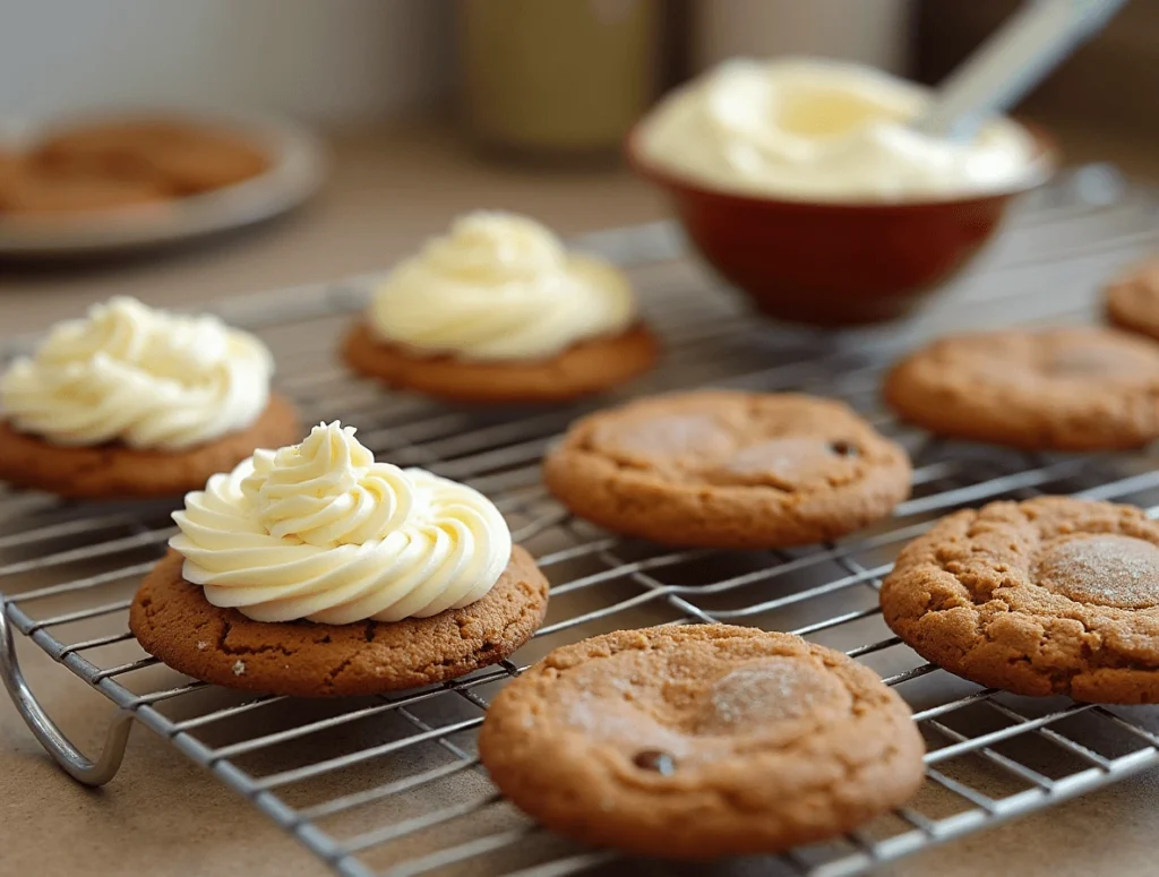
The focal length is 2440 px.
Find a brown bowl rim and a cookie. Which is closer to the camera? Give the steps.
Brown bowl rim: pixel (741, 199), depth ≈ 60.0 cm
Cookie: pixel (702, 742), depth ≈ 42.6 cm
Depths: 42.6 < 60.0
Closer: cookie
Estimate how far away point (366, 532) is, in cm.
46.8
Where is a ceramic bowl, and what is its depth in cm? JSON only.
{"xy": [834, 242], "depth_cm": 59.9}
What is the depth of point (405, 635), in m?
0.46
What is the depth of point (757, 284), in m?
0.62
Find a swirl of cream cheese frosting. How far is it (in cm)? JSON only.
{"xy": [338, 536], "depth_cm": 46.6}
